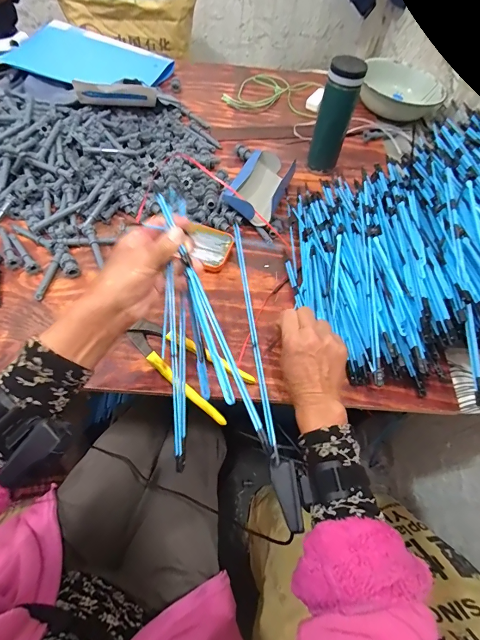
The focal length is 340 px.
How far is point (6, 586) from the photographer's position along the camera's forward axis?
386mm

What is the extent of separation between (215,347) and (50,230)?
1.289ft

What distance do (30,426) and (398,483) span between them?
104.9cm

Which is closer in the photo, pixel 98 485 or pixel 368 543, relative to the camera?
pixel 368 543

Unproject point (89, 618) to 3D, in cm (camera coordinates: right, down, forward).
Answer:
(-15.8, 31.5, 35.8)

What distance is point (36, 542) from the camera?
1.510 ft

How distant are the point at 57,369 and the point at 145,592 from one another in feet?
1.274

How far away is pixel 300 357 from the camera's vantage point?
404 mm

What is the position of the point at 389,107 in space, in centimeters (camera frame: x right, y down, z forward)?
(36.6, -52.2, 83.0)

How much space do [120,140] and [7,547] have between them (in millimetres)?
701

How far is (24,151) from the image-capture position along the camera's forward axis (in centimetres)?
59.8

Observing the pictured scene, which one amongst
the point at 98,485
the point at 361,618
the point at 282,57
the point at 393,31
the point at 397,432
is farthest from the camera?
the point at 282,57

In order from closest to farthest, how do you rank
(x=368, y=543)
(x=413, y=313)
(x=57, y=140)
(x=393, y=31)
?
(x=368, y=543)
(x=413, y=313)
(x=57, y=140)
(x=393, y=31)

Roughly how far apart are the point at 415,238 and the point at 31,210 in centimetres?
62.0

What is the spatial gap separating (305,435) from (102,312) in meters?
0.248

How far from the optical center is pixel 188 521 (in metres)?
0.536

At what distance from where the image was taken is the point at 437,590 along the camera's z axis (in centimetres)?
57.1

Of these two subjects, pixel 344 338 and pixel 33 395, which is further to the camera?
pixel 344 338

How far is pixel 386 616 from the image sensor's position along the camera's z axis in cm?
26.1

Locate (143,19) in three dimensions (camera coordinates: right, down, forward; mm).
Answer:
(-362, -1130, 1271)

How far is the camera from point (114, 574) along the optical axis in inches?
20.90

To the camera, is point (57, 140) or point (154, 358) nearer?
point (154, 358)

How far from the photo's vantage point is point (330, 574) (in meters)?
0.282
